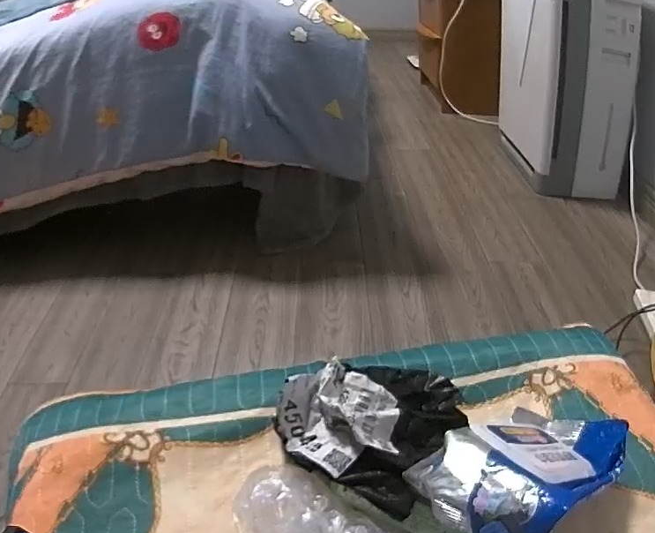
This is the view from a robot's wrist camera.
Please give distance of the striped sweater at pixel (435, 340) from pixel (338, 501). Not found
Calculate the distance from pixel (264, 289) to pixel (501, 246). 48.1 cm
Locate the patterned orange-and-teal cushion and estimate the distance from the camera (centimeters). (102, 500), 33.0 cm
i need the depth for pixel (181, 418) 38.2 cm
